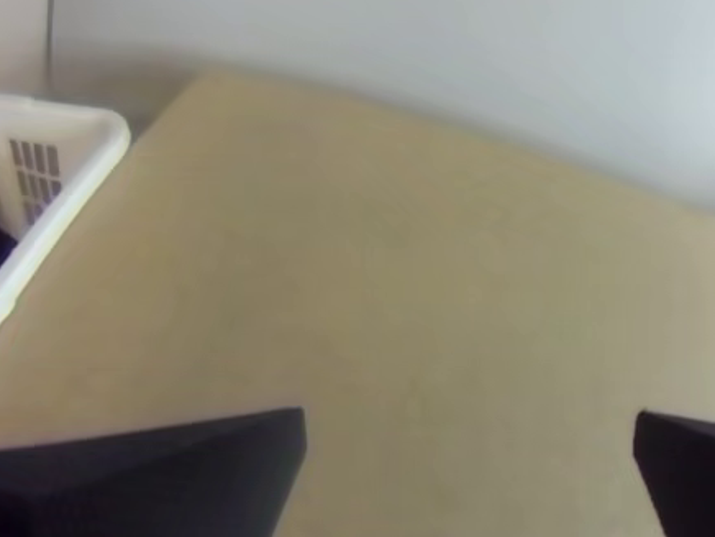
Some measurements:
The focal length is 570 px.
(1) The surface at 251,227 and the surface at 207,390: which one is nearer to the camera? Format: JSON
Solution: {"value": "surface at 207,390"}
(2) What's the length of the vector from the surface at 338,212 to the surface at 461,391 (mm)? Format: JSON
Solution: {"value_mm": 192}
(3) The surface at 405,222 — depth (mm)? Format: JSON
Solution: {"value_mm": 485}
(4) hey which is further back, the surface at 461,391 or the surface at 364,73
Format: JSON
Solution: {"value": "surface at 364,73"}
